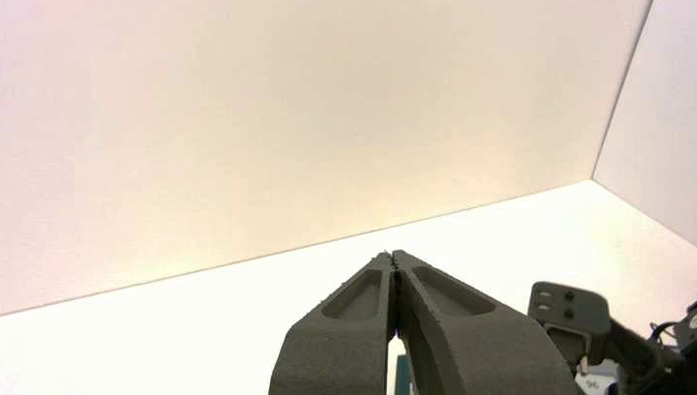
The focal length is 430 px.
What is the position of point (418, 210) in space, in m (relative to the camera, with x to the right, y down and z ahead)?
(0.128, 0.024, 0.767)

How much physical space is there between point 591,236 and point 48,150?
2.726 feet

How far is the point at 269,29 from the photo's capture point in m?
0.53

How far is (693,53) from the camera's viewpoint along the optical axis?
2.178 feet

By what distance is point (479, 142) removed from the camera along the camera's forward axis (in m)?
0.74

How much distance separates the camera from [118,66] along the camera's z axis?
492 mm

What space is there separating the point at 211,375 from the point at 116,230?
0.24 metres

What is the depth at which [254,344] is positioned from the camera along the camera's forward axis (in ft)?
1.84

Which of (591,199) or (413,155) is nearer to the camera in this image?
(413,155)

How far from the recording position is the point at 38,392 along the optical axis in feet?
1.67

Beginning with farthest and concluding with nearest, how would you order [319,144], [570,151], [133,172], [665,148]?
1. [570,151]
2. [665,148]
3. [319,144]
4. [133,172]

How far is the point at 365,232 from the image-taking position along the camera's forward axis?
0.75 metres

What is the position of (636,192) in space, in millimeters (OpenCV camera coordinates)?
(564, -10, 804)

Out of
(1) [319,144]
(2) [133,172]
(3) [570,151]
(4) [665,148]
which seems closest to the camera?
(2) [133,172]

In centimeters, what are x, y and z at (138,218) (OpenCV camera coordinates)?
(-28.7, 2.9, 59.2)

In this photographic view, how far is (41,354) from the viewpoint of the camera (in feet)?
1.82

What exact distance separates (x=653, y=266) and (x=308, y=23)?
0.66m

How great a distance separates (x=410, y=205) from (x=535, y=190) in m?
0.29

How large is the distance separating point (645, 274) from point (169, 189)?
0.73 m

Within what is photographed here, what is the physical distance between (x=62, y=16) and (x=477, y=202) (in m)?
0.69

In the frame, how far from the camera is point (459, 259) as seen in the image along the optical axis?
0.69 meters

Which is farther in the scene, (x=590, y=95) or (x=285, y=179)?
(x=590, y=95)

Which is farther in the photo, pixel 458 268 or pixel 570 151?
pixel 570 151
